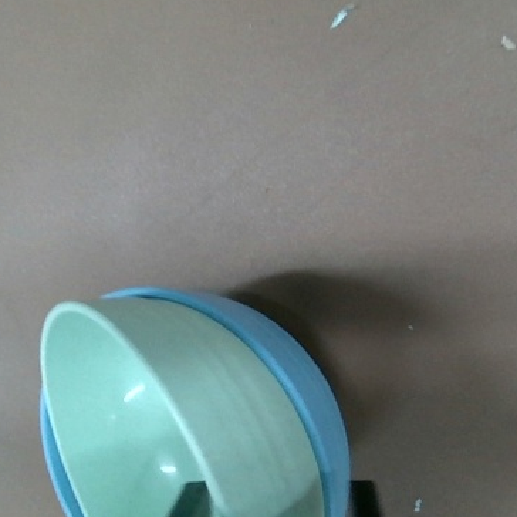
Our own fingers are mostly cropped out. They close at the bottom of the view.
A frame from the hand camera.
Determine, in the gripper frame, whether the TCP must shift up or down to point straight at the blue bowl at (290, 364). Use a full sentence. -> To aim directly at the blue bowl at (290, 364), the end effector must shift, in its own frame, up.
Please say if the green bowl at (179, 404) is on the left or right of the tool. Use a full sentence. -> In this image, the green bowl at (179, 404) sits on the gripper's left.
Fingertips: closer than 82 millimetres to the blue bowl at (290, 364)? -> yes
